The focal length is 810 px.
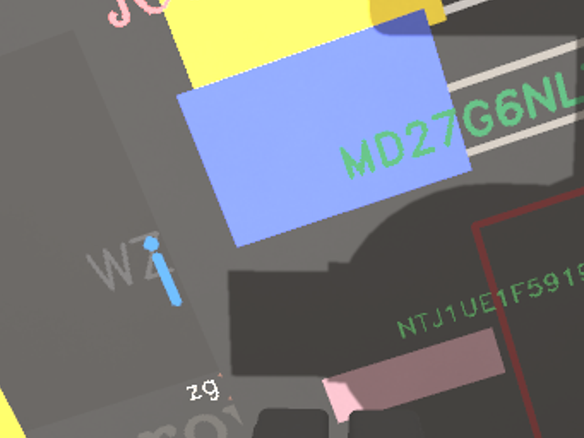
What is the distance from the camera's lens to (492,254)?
160 millimetres

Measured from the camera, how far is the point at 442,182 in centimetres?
15.6

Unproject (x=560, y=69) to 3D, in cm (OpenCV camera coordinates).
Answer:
(5.0, -2.8, 14.9)

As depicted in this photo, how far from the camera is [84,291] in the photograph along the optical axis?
0.166 metres

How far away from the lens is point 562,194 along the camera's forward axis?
6.12 inches

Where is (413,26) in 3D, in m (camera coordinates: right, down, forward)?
(0.022, -0.035, 0.149)

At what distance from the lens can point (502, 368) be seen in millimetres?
166

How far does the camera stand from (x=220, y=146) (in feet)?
0.514

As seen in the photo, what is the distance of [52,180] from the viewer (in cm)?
16.0

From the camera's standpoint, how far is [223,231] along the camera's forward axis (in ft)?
0.529

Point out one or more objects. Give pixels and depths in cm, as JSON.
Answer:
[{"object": "book", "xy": [334, 221], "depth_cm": 15.9}]
